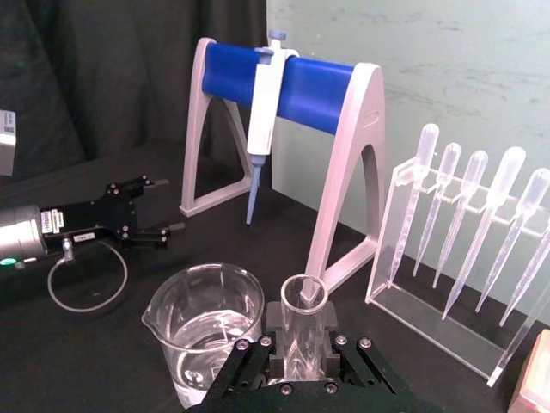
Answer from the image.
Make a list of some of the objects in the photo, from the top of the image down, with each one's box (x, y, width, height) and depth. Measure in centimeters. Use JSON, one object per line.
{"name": "blue pipette stand", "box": [180, 39, 205, 252], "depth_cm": 33.2}
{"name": "plastic transfer pipette", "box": [388, 124, 51, 163], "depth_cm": 30.4}
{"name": "white micropipette", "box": [412, 143, 49, 133], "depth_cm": 30.2}
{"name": "white micropipette", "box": [442, 147, 84, 172], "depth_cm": 26.4}
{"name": "white micropipette", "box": [432, 151, 56, 137], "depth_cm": 28.8}
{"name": "clear acrylic rack", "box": [365, 158, 185, 228], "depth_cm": 37.7}
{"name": "white micropipette", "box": [476, 168, 74, 143], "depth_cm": 26.6}
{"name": "glass beaker", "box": [142, 263, 123, 145], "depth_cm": 34.1}

